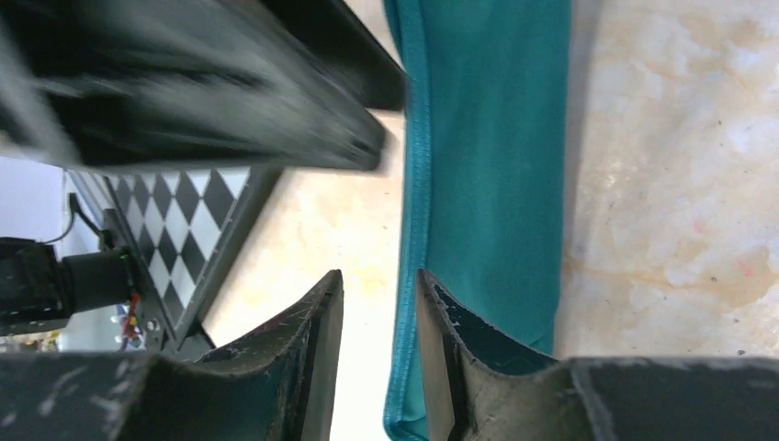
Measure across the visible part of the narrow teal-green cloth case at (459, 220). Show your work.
True size ≈ 6.8 cm
Edges: (404, 220), (563, 220)
Size in pixels = 563 − 404 = 159 px
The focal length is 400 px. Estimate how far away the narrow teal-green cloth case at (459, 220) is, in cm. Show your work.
Depth = focal length × true size ÷ size in pixels = 400 × 6.8 ÷ 159 = 17.1 cm
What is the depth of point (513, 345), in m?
0.081
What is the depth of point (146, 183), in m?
0.372
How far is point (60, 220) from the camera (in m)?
0.663
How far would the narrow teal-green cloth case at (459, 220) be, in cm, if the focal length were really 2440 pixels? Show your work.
Depth = focal length × true size ÷ size in pixels = 2440 × 6.8 ÷ 159 = 104.4 cm
